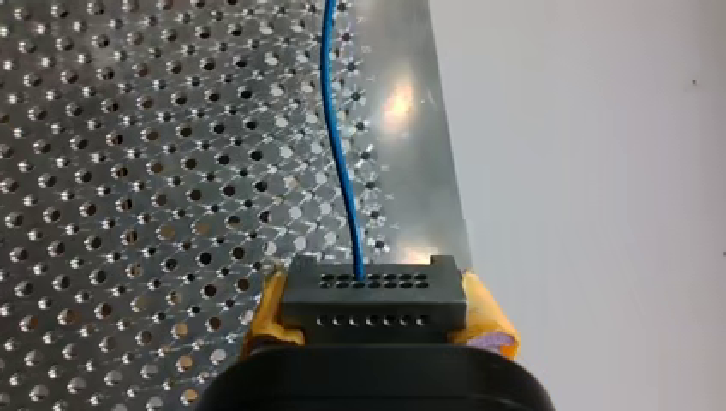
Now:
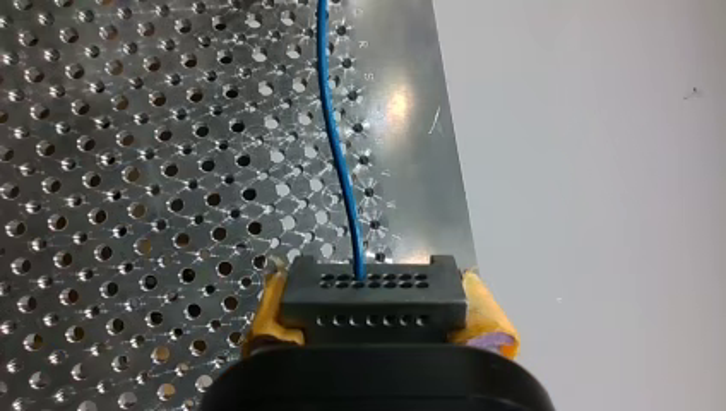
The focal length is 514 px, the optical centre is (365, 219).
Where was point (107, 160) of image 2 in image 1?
[132, 152]
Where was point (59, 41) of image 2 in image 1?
[91, 46]
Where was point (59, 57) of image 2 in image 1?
[91, 60]
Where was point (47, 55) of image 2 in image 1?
[80, 58]
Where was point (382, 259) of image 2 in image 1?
[381, 247]
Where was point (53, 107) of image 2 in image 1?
[86, 104]
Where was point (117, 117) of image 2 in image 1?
[142, 114]
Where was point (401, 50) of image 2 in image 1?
[401, 56]
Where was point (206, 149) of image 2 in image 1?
[222, 144]
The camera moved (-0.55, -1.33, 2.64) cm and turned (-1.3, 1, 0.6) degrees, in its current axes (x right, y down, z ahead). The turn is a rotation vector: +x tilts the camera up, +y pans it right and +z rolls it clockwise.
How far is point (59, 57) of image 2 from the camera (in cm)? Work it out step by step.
Same point in image 1: (91, 60)
Lens distortion: small
Corrected for the turn = (91, 60) rotated by (1.3, -1, -0.6) degrees = (76, 49)
Disparity in x = 76 − 59 = 17 px
Pixels from centre = 76 − 365 = -289 px
Depth = (focal length × move right − pixels from centre × move ahead) ÷ disparity = (514 × (-0.55) − (-289) × 2.64) ÷ 17 = (-282.7 − (-762.96)) ÷ 17 = 480.26 ÷ 17 = 28.3 cm
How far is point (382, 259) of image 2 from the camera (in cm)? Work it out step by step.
Same point in image 1: (381, 247)
Lens distortion: small
Corrected for the turn = (381, 247) rotated by (1.3, -1, -0.6) degrees = (372, 235)
Disparity in y = 235 − 259 = -24 px
Pixels from centre = 235 − 219 = 16 px
Depth = (focal length × move down − pixels from centre × move ahead) ÷ disparity = (514 × (-1.33) − 16 × 2.64) ÷ (-24) = (-683.62 − 42.24) ÷ (-24) = -725.86 ÷ (-24) = 30.2 cm
